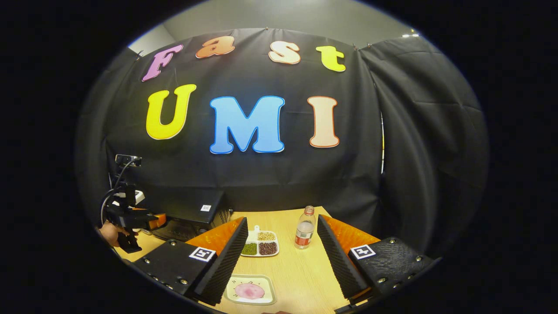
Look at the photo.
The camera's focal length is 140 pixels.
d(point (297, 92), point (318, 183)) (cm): 50.3
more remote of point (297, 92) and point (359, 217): point (359, 217)
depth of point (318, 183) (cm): 67.0
